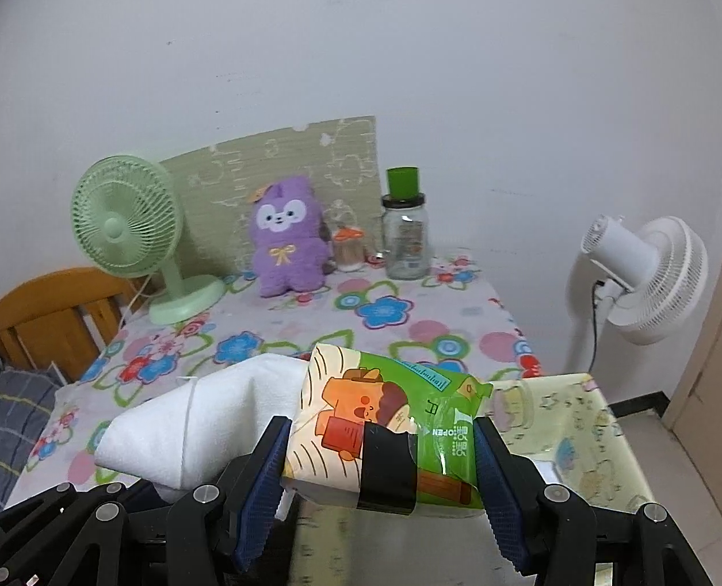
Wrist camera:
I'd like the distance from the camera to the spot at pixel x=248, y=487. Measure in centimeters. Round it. That's 7 centimeters.
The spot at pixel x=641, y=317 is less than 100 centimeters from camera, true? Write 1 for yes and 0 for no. 1
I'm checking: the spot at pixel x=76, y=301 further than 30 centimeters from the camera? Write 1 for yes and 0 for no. 1
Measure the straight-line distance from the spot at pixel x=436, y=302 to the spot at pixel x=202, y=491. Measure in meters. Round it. My estimate is 0.48 meters.
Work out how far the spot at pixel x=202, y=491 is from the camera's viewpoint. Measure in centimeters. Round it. Somewhere near 7 centimeters.
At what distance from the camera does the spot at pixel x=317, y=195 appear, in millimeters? The spot at pixel x=317, y=195 sits about 682 millimeters away.
